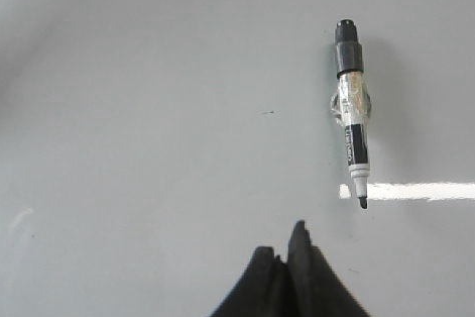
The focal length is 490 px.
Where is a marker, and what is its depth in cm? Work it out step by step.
Position in the image: (354, 104)
Edge pixels: (352, 21), (352, 180)
Apparent size = 180 - 21 = 159 px
True size ~ 11.6 cm
Distance from the camera = focal length * true size / apparent size = 490 * 11.6 / 159 = 35.7 cm
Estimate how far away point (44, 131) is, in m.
0.376
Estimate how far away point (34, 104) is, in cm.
37.9
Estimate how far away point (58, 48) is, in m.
0.385
